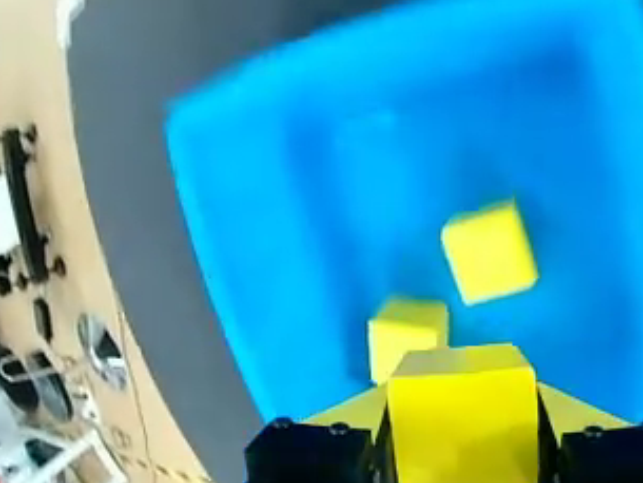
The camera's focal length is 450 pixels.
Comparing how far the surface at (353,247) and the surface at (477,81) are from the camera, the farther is the surface at (353,247).
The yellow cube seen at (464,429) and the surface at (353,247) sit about 5.2 inches from each other.
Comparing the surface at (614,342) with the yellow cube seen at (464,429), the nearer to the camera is the yellow cube seen at (464,429).
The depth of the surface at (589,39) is 5.3 inches.
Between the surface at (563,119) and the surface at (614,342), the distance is 4.3 inches.
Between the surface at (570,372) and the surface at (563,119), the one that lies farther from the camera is the surface at (570,372).
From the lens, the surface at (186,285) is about 11.2 inches away.
